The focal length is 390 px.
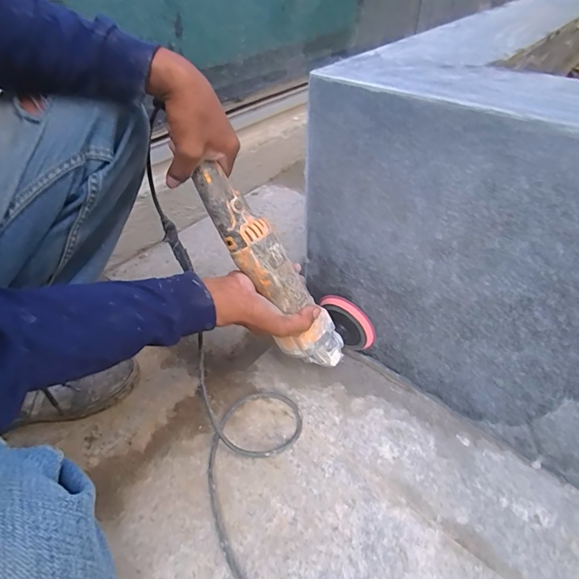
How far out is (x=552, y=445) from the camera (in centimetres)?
46.9

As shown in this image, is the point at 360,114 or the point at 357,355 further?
the point at 357,355

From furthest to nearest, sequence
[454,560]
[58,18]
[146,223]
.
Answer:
[146,223] → [454,560] → [58,18]

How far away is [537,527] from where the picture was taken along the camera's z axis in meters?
0.451

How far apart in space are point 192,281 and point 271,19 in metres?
0.786

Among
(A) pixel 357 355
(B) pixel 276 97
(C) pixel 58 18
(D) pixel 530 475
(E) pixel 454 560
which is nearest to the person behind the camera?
(C) pixel 58 18

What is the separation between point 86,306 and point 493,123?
0.396 meters

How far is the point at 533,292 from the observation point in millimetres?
386

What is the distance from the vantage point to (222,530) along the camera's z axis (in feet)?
1.488

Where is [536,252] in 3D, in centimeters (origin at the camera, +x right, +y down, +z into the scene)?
(23.0, -3.5, 36.4)

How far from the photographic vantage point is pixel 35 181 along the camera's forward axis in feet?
1.267

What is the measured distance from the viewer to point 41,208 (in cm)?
39.8

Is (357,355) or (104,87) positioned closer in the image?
(104,87)

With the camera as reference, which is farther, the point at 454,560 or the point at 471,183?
the point at 454,560

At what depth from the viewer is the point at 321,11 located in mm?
1026

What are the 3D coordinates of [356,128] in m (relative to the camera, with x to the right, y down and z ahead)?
(0.072, -0.173, 0.419)

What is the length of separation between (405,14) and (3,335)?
1.378 meters

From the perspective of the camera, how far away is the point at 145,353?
0.649m

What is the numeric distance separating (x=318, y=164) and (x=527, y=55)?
0.317 metres

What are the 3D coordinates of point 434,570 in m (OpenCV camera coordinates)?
(0.157, 0.304, 0.421)

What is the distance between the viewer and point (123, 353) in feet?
1.255

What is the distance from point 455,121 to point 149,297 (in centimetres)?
33.9

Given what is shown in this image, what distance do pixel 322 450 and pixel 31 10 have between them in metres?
0.564
